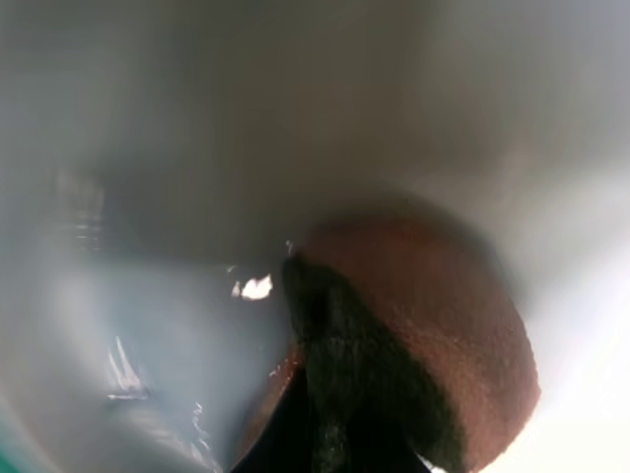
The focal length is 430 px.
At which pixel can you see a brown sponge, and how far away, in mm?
[435, 327], 73 mm

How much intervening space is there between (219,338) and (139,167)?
0.129 feet

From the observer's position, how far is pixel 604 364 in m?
0.089

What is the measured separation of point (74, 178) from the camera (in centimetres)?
7.3

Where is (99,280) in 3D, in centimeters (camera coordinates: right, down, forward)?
(-4.2, 0.9, 8.5)

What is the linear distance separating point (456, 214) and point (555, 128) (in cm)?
2.0

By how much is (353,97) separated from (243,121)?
0.058 feet

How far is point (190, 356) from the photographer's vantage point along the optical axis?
0.309 ft

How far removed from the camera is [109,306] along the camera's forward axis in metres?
0.088

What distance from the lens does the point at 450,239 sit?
7.5 centimetres

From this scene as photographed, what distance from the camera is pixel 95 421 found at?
4.09 inches

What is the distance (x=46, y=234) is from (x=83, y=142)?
0.021 m

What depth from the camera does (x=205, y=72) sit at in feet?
0.209

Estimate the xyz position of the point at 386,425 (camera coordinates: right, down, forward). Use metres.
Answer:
(0.011, 0.030, 0.067)

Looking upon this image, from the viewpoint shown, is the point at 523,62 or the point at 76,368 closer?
the point at 523,62

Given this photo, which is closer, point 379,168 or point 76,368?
point 379,168

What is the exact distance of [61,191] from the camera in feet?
0.244
